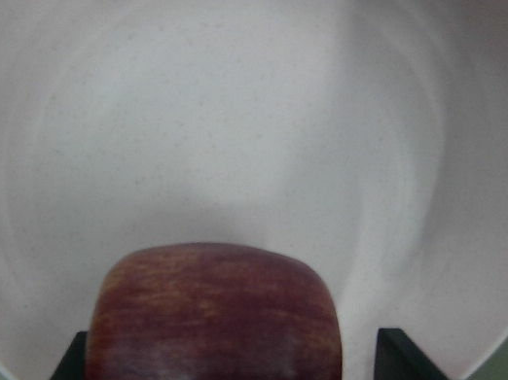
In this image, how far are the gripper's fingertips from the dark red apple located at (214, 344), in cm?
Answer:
5.8 cm.
